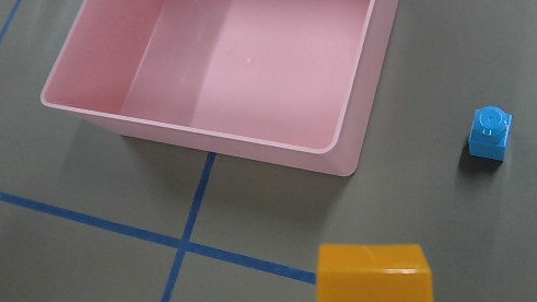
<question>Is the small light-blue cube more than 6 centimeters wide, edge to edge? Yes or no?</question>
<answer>No</answer>
